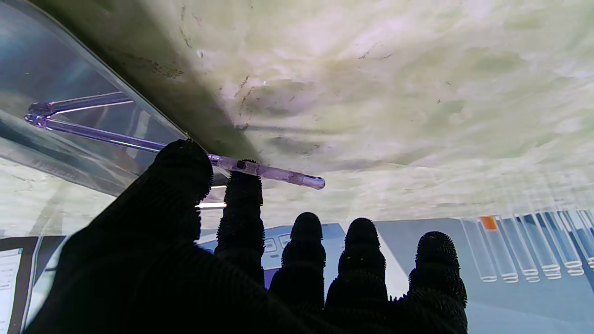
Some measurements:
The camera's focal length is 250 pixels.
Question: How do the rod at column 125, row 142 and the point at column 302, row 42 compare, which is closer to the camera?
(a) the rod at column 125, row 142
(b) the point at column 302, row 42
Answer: b

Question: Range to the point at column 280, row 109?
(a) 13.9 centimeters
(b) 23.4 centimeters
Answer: a

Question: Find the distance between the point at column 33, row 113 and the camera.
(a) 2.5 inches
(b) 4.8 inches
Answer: b

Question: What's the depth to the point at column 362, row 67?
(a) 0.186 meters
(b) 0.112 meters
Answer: b

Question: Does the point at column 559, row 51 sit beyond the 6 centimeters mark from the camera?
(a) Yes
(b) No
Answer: a

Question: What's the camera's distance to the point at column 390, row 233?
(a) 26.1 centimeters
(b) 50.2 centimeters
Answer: b

